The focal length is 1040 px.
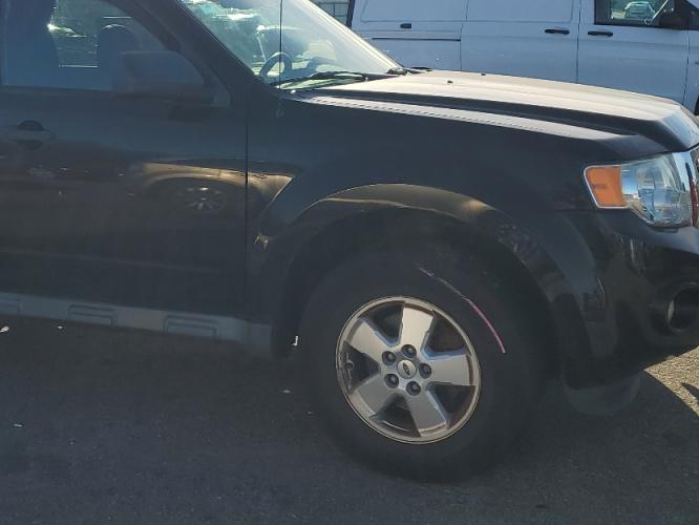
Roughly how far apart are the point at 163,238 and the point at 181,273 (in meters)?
0.15

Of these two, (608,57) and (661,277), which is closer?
(661,277)

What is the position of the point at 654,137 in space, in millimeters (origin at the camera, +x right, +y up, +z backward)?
(1079, 451, -3844)

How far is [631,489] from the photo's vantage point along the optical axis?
12.7 feet

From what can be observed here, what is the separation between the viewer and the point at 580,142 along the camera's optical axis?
11.9 ft

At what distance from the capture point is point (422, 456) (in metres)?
3.82

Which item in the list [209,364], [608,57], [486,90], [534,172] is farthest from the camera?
[608,57]

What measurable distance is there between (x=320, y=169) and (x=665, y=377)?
82.9 inches

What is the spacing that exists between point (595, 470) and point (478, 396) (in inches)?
24.9

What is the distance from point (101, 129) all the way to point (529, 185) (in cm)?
166

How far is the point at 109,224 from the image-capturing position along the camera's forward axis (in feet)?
13.4

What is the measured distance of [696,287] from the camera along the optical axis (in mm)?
3720

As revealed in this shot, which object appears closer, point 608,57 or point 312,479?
point 312,479

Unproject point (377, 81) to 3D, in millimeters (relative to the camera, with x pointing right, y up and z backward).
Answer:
(118, 778, -4491)

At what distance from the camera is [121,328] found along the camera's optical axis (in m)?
4.17

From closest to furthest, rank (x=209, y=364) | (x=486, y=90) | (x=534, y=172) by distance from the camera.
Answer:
1. (x=534, y=172)
2. (x=486, y=90)
3. (x=209, y=364)

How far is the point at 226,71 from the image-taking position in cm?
396

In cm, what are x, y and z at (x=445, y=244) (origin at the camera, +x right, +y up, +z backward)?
(33, 7, -374)

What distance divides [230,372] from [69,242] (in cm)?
120

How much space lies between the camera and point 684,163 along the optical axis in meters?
3.87

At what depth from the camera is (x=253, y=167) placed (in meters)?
3.88

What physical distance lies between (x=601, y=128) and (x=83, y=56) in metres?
2.07

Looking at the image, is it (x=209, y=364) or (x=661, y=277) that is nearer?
(x=661, y=277)
